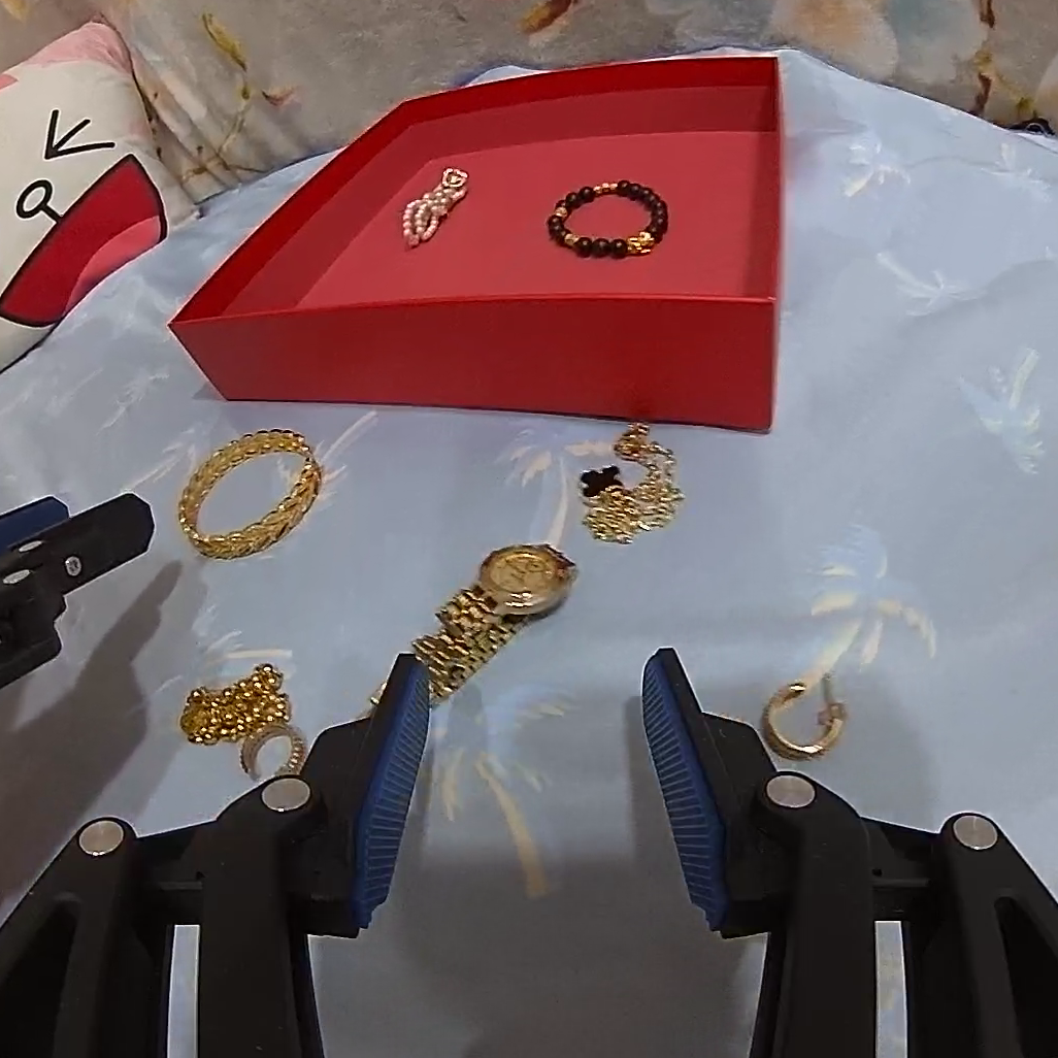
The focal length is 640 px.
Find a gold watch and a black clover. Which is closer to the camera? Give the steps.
Gold watch: pixel (501, 601), depth: about 15.6 cm
Black clover: pixel (600, 482), depth: about 18.7 cm
Compare the depths: 15.6 < 18.7
Closer: gold watch
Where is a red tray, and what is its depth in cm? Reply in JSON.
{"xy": [511, 359], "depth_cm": 19.5}
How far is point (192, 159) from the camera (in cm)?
53.5
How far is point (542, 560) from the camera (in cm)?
16.6
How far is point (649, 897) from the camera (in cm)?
10.9
